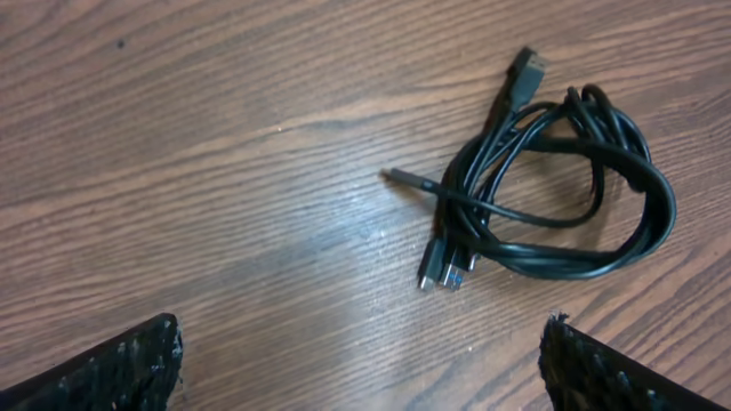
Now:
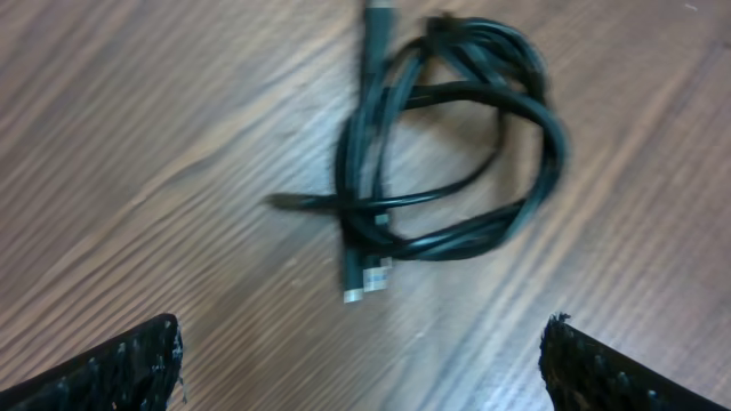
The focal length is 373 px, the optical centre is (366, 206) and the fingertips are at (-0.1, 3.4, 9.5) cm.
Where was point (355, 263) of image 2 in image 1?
[439, 255]
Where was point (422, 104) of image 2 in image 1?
[540, 149]
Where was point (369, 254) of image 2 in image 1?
[454, 252]
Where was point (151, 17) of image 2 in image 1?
[350, 6]
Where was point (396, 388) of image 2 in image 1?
[431, 390]
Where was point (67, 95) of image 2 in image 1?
[264, 30]
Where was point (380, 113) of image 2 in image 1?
[503, 145]
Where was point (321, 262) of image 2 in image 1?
[408, 244]
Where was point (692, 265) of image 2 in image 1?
out of view
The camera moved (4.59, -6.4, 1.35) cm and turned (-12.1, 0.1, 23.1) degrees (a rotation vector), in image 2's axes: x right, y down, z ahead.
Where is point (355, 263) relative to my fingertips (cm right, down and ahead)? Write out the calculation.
Match in image 1: (439, 255)
Lens distortion: small
Corrected for the turn = (439, 255) rotated by (12.1, -0.1, -23.1) degrees = (436, 145)
Parallax in y = 145 - 263 = -118 px
Pixels from centre = 145 - 206 = -61 px
Depth = (focal length * move down - pixels from centre * move ahead) / parallax = (373 * (-6.4) - (-61) * 1.35) / (-118) = (-2387.2 - (-82.35)) / (-118) = -2304.85 / (-118) = 19.5 cm
Right of the camera = (x - centre x) * depth / focal length = (355 - 366) * 19.5 / 373 = -0.6 cm
Down from the camera = (y - centre y) * depth / focal length = (263 - 206) * 19.5 / 373 = 3.0 cm
From the fingertips = (right, down, depth) - fingertips = (-0.6, 3.0, 19.5) - (-0.1, 3.4, 9.5) = (-0.5, -0.4, 10.0) cm
Between the fingers? no
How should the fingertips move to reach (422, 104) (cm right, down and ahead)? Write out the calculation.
Match in image 1: (540, 149)
Lens distortion: small
Corrected for the turn = (540, 149) rotated by (12.1, -0.1, -23.1) degrees = (497, -4)
Parallax in y = -4 - 104 = -108 px
Pixels from centre = -4 - 206 = -210 px
Depth = (focal length * move down - pixels from centre * move ahead) / parallax = (373 * (-6.4) - (-210) * 1.35) / (-108) = (-2387.2 - (-283.5)) / (-108) = -2103.7 / (-108) = 19.5 cm
Right of the camera = (x - centre x) * depth / focal length = (422 - 366) * 19.5 / 373 = 2.9 cm
Down from the camera = (y - centre y) * depth / focal length = (104 - 206) * 19.5 / 373 = -5.3 cm
From the fingertips = (right, down, depth) - fingertips = (2.9, -5.3, 19.5) - (-0.1, 3.4, 9.5) = (3.0, -8.7, 10.0) cm
Between the fingers? no
